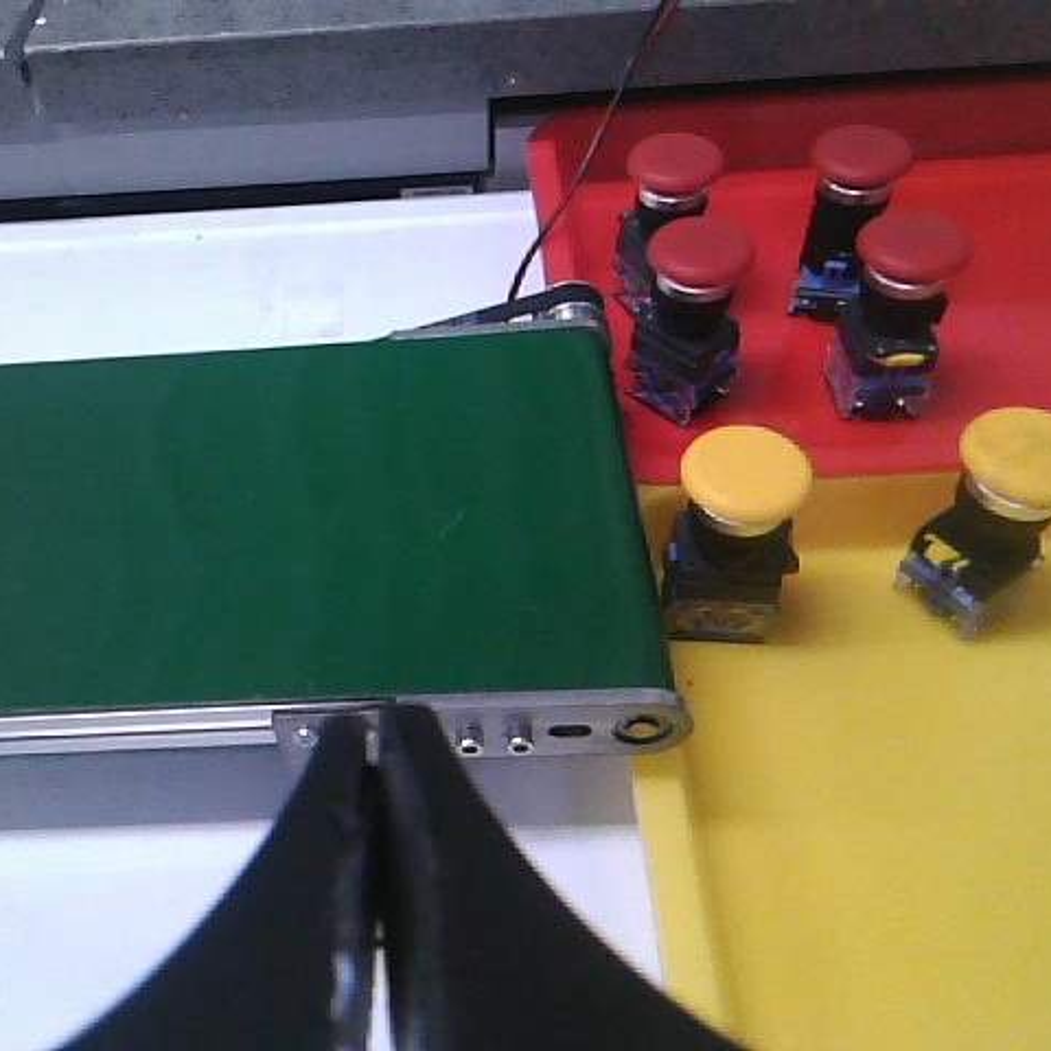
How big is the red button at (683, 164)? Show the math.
Real span ~ 3.7 cm
Opposite edges: (627, 164), (723, 164)
Apparent span = 723 - 627 = 96 px
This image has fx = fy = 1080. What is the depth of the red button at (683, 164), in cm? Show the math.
Distance from the camera = focal length * real span / apparent span = 1080 * 3.7 / 96 = 41.6 cm
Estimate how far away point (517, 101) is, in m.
0.54
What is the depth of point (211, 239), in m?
0.56
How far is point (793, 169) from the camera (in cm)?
54.9
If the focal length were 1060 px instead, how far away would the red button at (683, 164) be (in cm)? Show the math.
Distance from the camera = focal length * real span / apparent span = 1060 * 3.7 / 96 = 40.9 cm
